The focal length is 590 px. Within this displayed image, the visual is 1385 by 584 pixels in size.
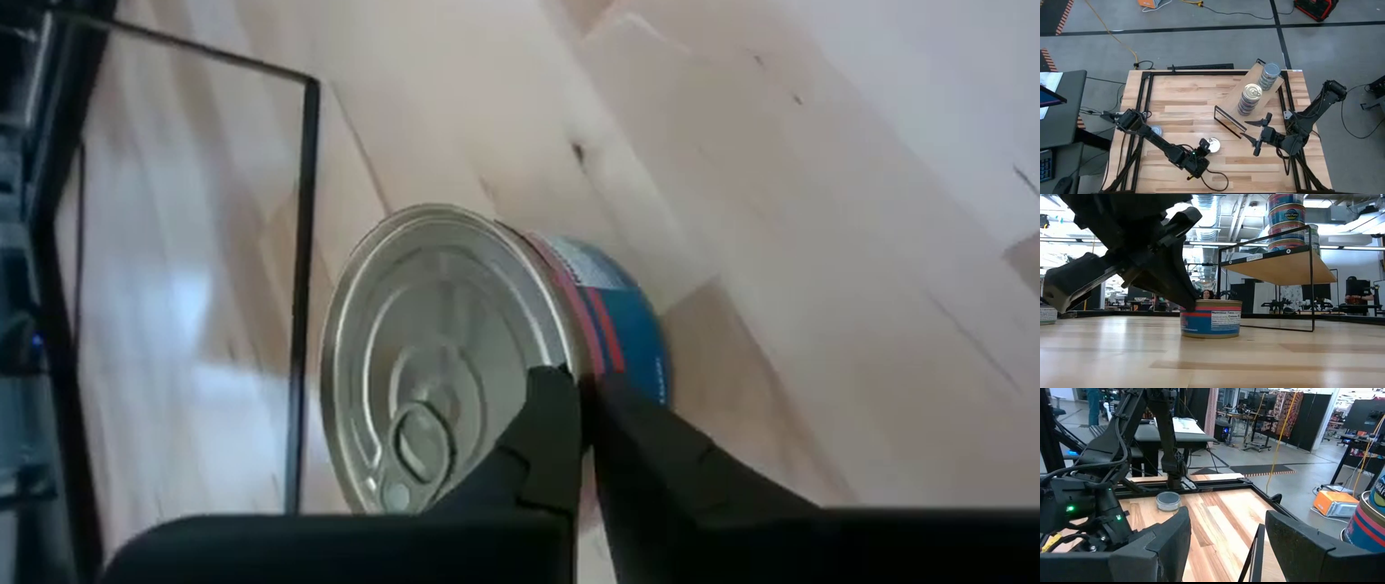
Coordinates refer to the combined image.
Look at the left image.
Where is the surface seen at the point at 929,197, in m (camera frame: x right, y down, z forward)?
(0.065, -0.015, 0.091)

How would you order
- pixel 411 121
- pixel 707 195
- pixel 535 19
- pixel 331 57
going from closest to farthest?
pixel 707 195, pixel 535 19, pixel 411 121, pixel 331 57

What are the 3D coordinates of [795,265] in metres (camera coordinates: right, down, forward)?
(0.050, -0.005, 0.104)

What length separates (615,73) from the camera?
4.94 inches

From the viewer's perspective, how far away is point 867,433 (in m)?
0.10

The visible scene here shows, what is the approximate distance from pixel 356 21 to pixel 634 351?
5.41 inches

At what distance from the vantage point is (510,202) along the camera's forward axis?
0.14 m

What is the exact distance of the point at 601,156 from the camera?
129mm

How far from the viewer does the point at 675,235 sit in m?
0.12

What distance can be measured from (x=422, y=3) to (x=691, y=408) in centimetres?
12.8

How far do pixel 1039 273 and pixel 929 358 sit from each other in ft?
0.06

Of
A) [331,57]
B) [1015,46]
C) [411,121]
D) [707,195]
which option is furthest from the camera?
[331,57]

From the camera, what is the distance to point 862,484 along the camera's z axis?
9.9cm

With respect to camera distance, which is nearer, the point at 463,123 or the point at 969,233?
the point at 969,233

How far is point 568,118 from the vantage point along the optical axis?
133mm

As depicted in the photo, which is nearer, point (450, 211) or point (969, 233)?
point (969, 233)

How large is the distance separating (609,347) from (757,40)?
0.06 metres

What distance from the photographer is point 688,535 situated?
5.7 centimetres

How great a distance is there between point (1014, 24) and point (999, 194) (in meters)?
0.02

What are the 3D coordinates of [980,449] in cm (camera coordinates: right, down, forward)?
(7.1, 2.4, 8.8)

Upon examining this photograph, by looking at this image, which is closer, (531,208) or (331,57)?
(531,208)

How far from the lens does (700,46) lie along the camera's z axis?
0.372 feet
